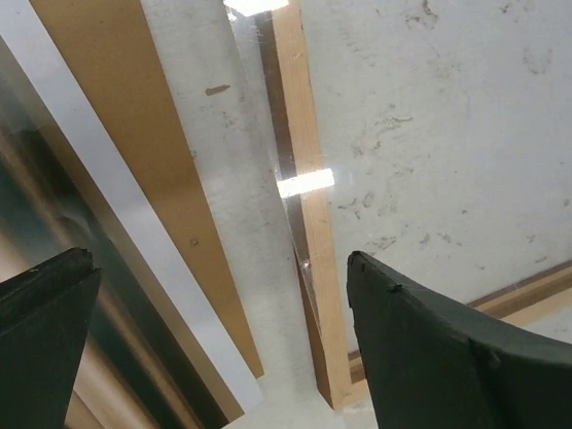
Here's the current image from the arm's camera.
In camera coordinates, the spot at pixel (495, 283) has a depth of 34 centimetres.
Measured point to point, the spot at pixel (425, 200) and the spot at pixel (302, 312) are 10 centimetres apart.
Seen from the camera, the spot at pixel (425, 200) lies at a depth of 29 centimetres.
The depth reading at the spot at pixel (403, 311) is 10 centimetres.
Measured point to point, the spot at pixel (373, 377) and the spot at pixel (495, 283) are 25 centimetres apart.
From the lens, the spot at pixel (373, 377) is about 12 centimetres away.
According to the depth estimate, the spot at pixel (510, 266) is 34 centimetres from the camera.
